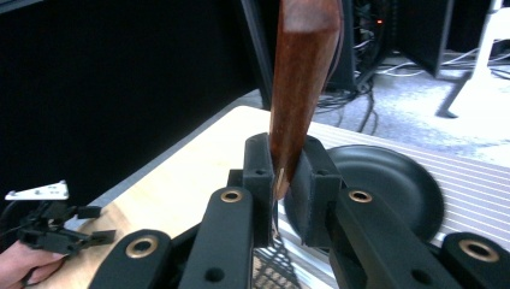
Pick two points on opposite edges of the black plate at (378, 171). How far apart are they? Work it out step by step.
Real size ≈ 17.5 cm
Edge pixels: (343, 145), (442, 218)
Size in pixels = √((442 − 343)² + (218 − 145)²) = 123 px
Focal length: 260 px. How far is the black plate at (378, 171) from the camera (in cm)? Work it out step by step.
Distance = focal length × real size ÷ size in pixels = 260 × 17.5 ÷ 123 = 37.0 cm
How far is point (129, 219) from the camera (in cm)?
49.7
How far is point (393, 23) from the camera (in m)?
1.879
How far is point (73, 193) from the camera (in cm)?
95.6
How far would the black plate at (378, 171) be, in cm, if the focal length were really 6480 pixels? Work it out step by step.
Distance = focal length × real size ÷ size in pixels = 6480 × 17.5 ÷ 123 = 922.0 cm
